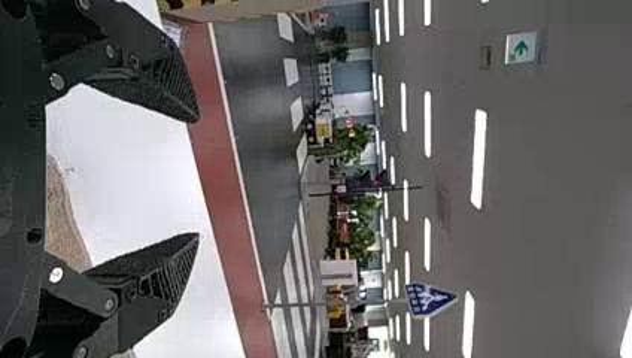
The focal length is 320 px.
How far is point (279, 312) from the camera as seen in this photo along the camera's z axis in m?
4.160

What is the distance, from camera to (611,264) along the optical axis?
2.109 m

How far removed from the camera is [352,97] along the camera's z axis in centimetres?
1319.0

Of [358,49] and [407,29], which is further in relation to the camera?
[358,49]

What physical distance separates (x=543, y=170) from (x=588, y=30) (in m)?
1.122

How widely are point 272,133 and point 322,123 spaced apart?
14.356 ft

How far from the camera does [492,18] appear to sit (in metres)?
3.394

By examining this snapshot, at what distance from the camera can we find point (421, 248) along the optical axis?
8.099 metres

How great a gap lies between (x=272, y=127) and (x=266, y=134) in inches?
16.54

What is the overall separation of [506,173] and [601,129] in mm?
1347

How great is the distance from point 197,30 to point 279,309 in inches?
132.12

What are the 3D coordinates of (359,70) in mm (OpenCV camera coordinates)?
(1768, -4311, 13022)

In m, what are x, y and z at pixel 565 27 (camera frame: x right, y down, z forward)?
(1.823, -1.097, 2.335)

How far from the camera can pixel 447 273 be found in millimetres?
5914

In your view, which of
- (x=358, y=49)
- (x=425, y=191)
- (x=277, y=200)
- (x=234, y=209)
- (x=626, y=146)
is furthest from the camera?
(x=358, y=49)

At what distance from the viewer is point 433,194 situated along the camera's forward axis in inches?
258.32

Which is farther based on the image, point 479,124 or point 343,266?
point 343,266

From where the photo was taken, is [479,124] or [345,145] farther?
[345,145]

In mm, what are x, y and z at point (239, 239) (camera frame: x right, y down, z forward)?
(-715, 574, 3001)

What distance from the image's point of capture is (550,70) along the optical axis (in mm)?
2539

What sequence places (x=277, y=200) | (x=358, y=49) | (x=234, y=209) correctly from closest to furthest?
1. (x=234, y=209)
2. (x=277, y=200)
3. (x=358, y=49)

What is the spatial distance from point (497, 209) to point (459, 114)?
5.238ft

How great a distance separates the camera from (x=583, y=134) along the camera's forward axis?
88.72 inches
